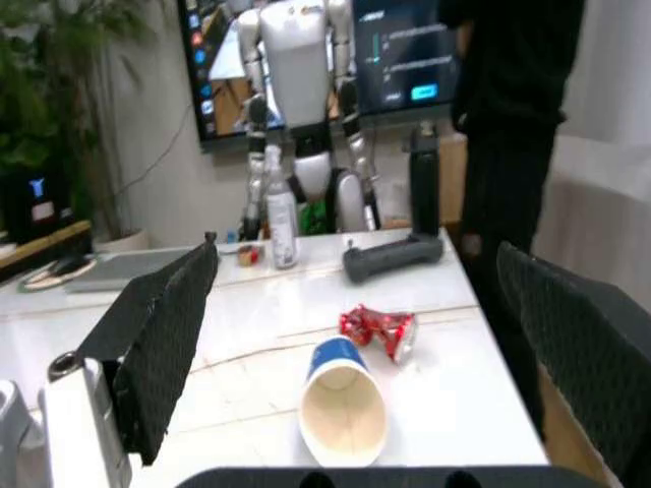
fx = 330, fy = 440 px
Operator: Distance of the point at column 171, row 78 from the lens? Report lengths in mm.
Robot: 2548 millimeters
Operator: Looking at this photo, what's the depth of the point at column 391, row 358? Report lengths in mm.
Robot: 450 millimeters
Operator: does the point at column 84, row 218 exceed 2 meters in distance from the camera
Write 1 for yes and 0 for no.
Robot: 1
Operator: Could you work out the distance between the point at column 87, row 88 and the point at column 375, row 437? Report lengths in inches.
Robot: 118.7 inches
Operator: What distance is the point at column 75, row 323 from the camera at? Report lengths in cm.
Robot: 70.8 centimeters
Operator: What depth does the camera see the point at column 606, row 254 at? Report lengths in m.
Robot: 1.061 meters
